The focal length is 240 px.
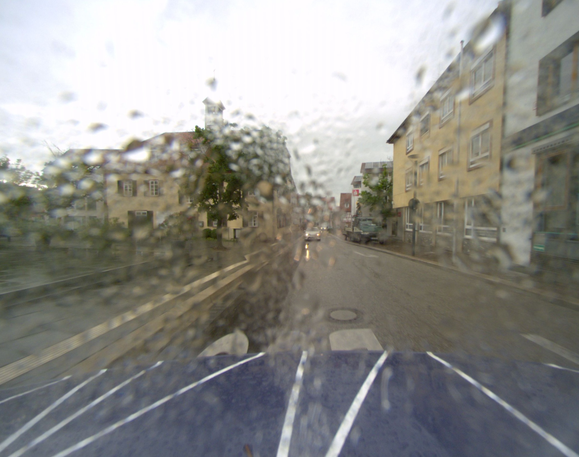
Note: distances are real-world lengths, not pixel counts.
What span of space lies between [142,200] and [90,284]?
21.1 meters

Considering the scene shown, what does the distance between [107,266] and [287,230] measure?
65.3 ft

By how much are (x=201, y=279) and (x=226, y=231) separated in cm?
1604

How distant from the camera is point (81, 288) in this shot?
19.9 feet

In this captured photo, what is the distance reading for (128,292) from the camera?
6126 mm

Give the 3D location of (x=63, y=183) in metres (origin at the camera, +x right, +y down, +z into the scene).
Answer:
(-25.20, -5.02, 28.64)

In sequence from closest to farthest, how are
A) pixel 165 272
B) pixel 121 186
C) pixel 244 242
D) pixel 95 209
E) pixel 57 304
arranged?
pixel 57 304 < pixel 165 272 < pixel 244 242 < pixel 121 186 < pixel 95 209

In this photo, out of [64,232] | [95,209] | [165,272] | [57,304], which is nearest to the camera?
[57,304]

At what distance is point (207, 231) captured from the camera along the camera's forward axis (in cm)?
2276

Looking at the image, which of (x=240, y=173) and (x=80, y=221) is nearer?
(x=240, y=173)

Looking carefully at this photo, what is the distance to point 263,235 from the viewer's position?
22112 millimetres

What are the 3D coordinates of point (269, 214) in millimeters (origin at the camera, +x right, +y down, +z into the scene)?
(-1915, -1360, 23047)

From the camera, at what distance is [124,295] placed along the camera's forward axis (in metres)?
5.84

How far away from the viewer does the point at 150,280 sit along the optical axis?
7.40 m

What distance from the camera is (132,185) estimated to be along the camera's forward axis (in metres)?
24.7

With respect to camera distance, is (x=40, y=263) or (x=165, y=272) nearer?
(x=165, y=272)

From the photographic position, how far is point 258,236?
22.4 m

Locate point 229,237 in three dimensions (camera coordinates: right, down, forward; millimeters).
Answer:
(-5733, 899, 23137)

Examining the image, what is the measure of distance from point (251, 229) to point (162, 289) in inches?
670

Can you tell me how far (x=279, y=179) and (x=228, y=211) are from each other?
3581mm

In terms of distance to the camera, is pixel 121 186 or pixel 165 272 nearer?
pixel 165 272

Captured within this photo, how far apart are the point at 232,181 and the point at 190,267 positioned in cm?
494

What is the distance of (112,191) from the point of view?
25.0m
